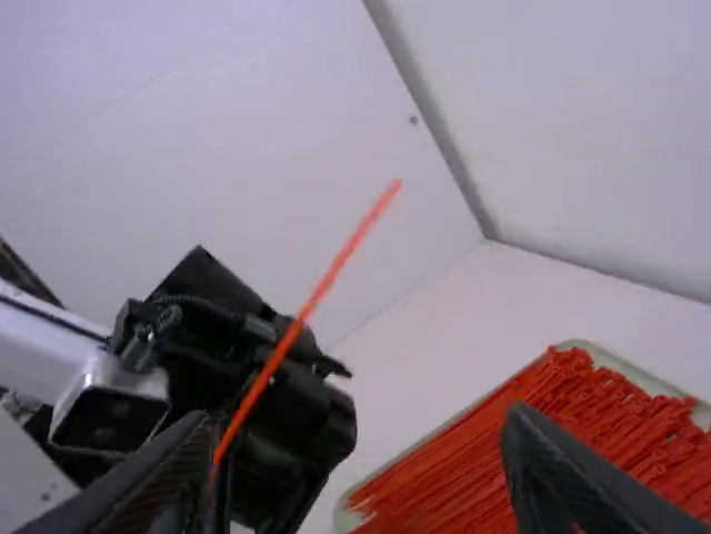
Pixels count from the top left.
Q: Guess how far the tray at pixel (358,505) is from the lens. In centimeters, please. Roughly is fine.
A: 51
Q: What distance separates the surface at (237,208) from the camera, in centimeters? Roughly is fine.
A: 83
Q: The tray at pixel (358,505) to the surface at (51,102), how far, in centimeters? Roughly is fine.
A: 79
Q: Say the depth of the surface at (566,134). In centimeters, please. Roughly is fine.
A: 58
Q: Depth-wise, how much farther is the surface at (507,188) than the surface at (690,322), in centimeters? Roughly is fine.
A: 32
